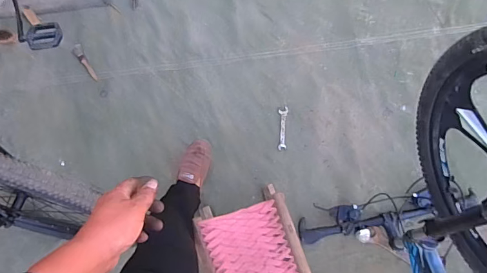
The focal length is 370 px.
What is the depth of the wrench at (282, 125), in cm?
125.9
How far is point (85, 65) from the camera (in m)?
1.31
